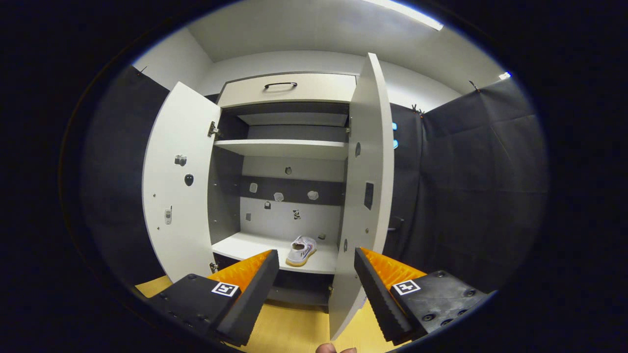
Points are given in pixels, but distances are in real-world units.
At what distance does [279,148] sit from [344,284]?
503mm

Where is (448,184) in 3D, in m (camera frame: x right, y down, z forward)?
(0.782, 0.028, 0.674)

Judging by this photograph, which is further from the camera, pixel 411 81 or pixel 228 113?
pixel 411 81

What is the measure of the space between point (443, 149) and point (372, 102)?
897 mm

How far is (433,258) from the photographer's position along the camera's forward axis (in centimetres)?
62.6

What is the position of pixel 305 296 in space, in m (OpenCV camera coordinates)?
(-0.037, 0.518, 0.454)

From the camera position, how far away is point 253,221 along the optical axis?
724 mm

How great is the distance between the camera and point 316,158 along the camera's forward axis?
0.714 meters

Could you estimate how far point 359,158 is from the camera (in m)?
0.306

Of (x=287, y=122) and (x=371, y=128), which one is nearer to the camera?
(x=371, y=128)

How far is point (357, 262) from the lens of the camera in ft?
0.405

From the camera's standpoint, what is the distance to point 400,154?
0.955 metres

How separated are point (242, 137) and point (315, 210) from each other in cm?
52.8

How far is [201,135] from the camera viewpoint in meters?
0.382

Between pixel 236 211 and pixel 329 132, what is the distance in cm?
63.6

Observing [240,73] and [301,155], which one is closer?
[301,155]

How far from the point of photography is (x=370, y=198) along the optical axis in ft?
0.715

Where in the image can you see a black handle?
(280, 86)
